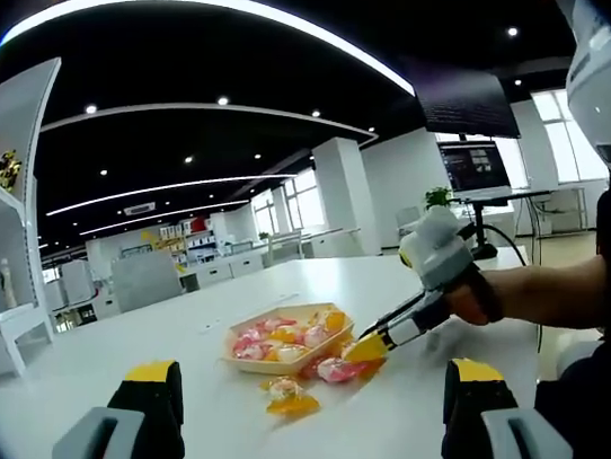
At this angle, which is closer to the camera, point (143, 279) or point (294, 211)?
point (143, 279)

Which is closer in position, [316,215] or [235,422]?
[235,422]

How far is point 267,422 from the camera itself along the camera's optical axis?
0.178 meters

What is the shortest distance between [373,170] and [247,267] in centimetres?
398.1

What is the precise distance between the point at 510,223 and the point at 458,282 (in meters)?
2.083

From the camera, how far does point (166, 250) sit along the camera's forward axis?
135.8 centimetres

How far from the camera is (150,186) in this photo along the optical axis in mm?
4396

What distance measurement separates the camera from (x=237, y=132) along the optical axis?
379.9cm

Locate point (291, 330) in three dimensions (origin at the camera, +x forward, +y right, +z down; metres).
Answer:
(0.333, -0.022, 0.151)

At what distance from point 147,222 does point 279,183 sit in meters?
3.819

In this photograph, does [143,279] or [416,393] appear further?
[143,279]

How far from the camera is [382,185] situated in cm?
518.6

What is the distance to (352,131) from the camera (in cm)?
454.2

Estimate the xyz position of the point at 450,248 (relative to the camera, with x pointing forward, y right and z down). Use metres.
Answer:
(0.212, 0.148, 0.017)

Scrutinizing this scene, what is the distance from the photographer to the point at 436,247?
21.8 cm

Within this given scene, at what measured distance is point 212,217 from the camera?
5927 millimetres

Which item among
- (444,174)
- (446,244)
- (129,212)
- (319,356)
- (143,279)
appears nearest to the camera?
(446,244)

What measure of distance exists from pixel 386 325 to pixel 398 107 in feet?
15.105

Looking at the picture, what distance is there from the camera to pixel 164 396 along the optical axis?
0.198 ft

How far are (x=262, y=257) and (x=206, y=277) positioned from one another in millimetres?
749

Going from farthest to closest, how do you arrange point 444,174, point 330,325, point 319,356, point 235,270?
point 444,174 → point 235,270 → point 330,325 → point 319,356

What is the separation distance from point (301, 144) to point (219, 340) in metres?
4.938

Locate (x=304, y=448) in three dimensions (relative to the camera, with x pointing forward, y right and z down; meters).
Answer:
(0.137, -0.002, 0.182)
